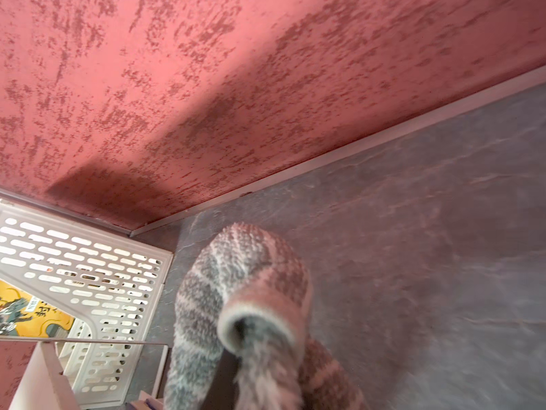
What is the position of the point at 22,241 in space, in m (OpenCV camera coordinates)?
(-0.364, 0.050, 0.299)

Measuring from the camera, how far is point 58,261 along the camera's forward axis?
1.075 ft

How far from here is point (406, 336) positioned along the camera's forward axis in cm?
19.0

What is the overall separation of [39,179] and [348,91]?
671 millimetres

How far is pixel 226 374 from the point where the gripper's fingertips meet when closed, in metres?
0.031

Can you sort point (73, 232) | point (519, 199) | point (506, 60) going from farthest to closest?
point (73, 232) → point (506, 60) → point (519, 199)

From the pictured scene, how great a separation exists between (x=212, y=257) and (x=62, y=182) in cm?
60.7

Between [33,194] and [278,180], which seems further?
[33,194]

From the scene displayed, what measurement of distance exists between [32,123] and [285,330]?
1.562 ft

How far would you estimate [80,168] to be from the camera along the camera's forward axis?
16.75 inches

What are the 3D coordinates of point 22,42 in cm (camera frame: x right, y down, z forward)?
(-26.2, -15.7, 21.1)

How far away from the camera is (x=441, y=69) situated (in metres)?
0.226

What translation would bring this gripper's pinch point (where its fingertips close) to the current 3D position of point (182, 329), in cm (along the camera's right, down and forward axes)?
(-2.7, -0.4, -0.8)

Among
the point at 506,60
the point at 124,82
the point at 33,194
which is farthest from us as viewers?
the point at 33,194

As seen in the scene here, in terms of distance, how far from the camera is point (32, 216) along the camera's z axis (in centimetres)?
30.7

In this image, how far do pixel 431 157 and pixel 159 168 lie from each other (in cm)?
39.9

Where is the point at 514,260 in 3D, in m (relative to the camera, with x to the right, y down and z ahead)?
(0.159, 0.035, 0.170)

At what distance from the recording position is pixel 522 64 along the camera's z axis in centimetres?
21.5

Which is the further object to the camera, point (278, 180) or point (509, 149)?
point (278, 180)

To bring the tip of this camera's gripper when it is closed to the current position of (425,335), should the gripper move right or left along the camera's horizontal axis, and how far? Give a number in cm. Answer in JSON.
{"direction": "right", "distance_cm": 12.0}

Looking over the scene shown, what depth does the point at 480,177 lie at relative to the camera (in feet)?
0.650

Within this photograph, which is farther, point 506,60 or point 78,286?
point 78,286

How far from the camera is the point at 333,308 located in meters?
0.231

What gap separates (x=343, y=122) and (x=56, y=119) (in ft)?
1.331

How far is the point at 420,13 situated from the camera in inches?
7.39

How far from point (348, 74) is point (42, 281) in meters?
0.485

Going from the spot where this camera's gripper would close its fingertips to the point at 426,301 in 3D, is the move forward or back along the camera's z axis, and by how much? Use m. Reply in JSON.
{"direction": "forward", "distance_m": 0.094}
